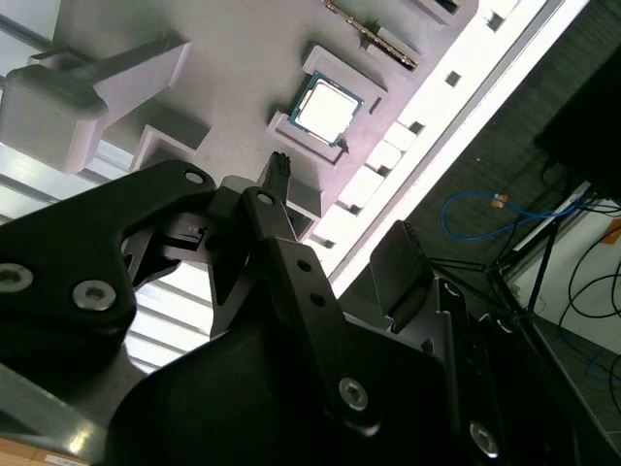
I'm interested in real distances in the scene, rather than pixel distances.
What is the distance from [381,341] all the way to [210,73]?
0.740 feet

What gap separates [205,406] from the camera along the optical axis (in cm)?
5.8

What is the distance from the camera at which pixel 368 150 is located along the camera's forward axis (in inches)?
11.09

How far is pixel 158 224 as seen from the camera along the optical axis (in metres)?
0.093

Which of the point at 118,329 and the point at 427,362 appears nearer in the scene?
the point at 118,329

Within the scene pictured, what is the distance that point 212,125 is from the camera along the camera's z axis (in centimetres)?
27.2

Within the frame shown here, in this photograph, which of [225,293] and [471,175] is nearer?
[225,293]

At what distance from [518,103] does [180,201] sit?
48.33 inches

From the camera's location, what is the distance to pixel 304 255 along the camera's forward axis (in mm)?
93

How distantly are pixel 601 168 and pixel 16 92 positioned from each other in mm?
1158

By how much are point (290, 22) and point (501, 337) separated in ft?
0.704

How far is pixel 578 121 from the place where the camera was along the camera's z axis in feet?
3.432

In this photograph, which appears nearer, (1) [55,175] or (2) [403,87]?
(2) [403,87]

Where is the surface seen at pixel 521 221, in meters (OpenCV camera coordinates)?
(0.725, -0.031, 1.305)

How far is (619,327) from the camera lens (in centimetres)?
140.5

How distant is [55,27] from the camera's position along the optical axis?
241 millimetres

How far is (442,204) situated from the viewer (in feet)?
4.187

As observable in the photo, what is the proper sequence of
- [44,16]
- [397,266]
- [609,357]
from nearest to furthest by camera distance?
[397,266], [44,16], [609,357]

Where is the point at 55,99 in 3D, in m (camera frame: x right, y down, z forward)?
(-0.084, -0.044, 0.126)

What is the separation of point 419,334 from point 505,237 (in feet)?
4.571

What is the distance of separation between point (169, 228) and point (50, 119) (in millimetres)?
70

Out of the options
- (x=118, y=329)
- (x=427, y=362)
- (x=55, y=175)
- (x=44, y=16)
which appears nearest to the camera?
(x=118, y=329)

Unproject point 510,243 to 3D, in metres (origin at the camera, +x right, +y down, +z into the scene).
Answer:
(0.709, 0.043, 1.344)
